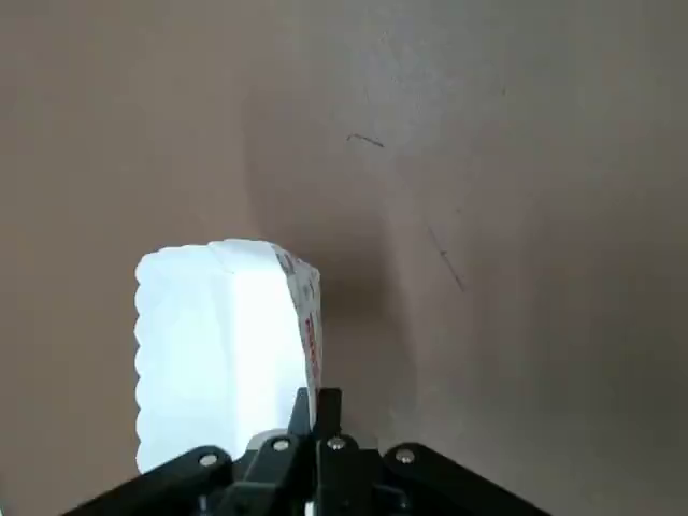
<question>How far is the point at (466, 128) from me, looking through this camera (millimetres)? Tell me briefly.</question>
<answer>From the viewpoint of this photo, the point at (466, 128) is 206 mm away.</answer>
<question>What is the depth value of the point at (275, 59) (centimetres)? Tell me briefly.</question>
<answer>The point at (275, 59) sits 22.7 cm from the camera.</answer>
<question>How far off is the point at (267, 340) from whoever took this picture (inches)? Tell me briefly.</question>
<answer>Looking through the camera, the point at (267, 340) is about 6.9 in away.</answer>
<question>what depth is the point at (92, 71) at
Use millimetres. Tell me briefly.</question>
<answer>The distance between the lens and the point at (92, 71) is 261 mm.</answer>
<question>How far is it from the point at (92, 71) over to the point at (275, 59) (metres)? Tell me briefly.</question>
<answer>The distance of the point at (92, 71) from the point at (275, 59) is about 0.127 m.</answer>
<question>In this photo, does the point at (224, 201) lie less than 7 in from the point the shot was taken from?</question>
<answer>No.</answer>
